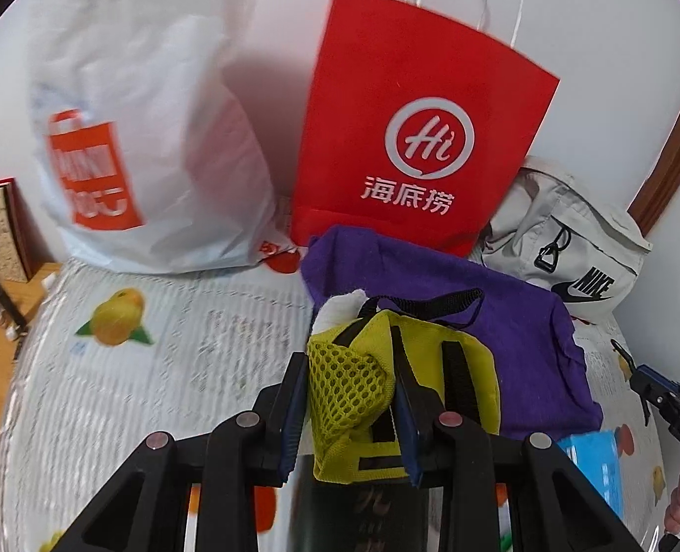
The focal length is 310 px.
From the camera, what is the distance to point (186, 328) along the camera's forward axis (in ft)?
0.80

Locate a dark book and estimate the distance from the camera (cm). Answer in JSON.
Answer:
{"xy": [362, 525], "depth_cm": 12.4}

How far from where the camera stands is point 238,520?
4.2cm

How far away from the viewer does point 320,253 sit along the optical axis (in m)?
0.28

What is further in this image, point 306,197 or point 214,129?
point 306,197

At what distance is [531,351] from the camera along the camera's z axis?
1.027 feet

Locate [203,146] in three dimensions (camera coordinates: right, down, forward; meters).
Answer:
(-0.092, -0.087, 0.178)

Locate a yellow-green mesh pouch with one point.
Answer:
(472,366)

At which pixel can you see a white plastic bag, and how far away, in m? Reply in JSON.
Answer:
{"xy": [154, 138], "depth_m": 0.148}

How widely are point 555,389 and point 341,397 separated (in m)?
0.33

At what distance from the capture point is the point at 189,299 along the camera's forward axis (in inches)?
10.41

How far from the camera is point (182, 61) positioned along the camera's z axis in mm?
127

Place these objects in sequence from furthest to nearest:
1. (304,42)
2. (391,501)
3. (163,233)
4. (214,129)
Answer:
1. (304,42)
2. (163,233)
3. (214,129)
4. (391,501)

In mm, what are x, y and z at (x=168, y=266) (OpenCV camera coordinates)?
(-155, -10, 245)

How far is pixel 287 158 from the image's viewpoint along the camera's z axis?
374 mm

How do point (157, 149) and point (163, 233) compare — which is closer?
point (157, 149)

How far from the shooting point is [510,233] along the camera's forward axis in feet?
1.16

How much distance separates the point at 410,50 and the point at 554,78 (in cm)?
15.3

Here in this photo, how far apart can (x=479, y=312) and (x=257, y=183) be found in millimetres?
283

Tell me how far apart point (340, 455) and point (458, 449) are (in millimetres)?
43
